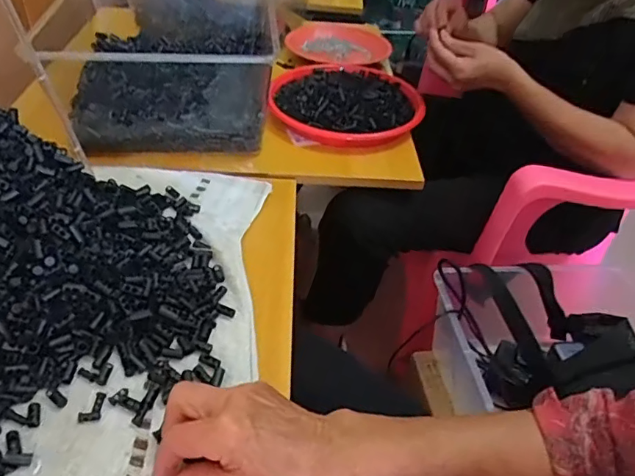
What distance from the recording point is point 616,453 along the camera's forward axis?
13.88 inches

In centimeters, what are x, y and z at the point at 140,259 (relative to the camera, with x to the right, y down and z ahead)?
(-17.5, 2.2, 50.6)

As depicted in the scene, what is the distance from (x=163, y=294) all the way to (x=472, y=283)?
486mm

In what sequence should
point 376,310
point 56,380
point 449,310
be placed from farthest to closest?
point 376,310 → point 449,310 → point 56,380

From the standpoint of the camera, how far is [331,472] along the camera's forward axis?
1.082 ft

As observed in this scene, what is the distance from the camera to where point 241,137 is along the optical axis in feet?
2.255

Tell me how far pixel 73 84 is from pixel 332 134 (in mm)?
362

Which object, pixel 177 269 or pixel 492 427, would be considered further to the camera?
pixel 177 269

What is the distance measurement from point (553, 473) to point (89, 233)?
441 millimetres

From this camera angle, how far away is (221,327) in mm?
482

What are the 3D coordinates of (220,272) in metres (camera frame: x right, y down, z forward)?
(-0.100, 0.036, 0.525)

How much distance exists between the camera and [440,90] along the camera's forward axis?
823 millimetres

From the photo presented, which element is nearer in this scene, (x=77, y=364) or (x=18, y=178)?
(x=77, y=364)

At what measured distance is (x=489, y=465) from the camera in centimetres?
35.3

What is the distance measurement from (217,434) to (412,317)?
0.832m

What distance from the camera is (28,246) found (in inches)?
17.99

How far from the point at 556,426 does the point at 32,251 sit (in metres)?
0.453

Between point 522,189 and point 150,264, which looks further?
point 522,189

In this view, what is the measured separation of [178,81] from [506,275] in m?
0.566

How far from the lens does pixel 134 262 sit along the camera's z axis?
0.492m

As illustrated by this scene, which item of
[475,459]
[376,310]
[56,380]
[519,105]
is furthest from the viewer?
[376,310]

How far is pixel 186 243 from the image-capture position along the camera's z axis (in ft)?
1.804

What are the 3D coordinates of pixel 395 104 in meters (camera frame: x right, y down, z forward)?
(0.120, -0.207, 0.806)
